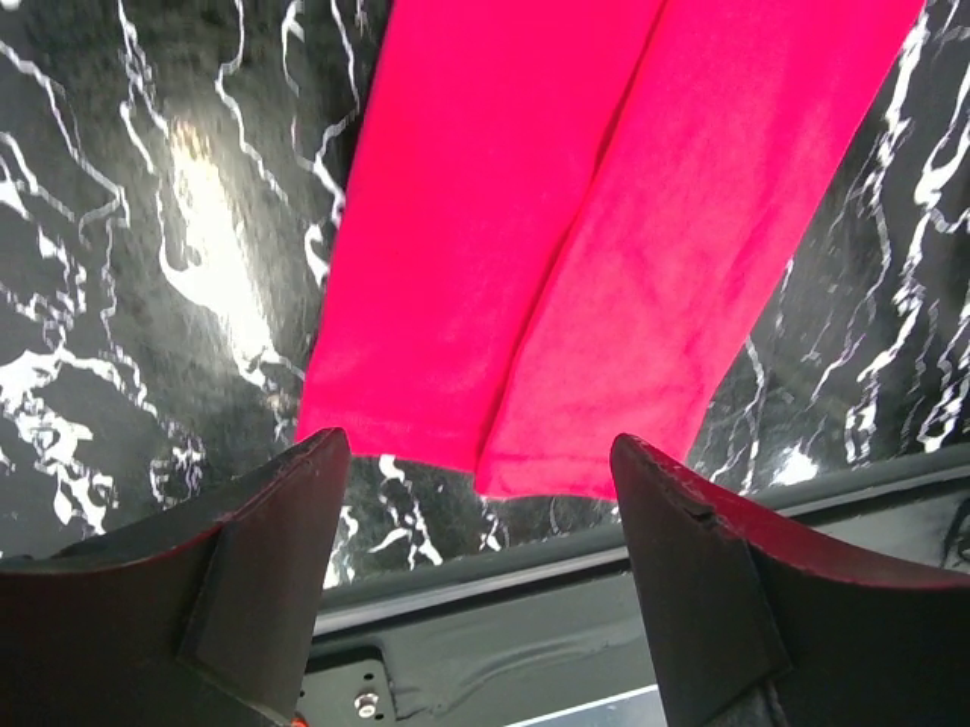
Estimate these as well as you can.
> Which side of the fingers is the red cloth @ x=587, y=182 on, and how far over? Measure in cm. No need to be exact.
right 4 cm
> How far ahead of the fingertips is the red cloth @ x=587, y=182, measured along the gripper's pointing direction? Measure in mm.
approx. 134 mm
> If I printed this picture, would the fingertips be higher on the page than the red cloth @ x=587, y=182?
no
